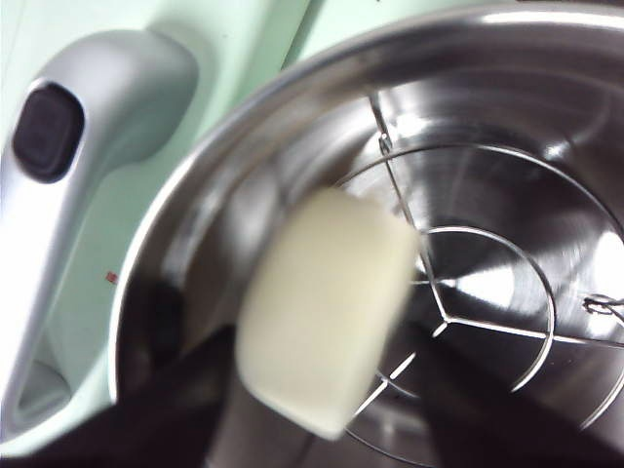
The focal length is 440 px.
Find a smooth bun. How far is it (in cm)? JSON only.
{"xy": [328, 306], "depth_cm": 10.2}
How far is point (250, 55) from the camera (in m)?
0.13
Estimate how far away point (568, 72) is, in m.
0.10
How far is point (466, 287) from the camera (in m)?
0.14
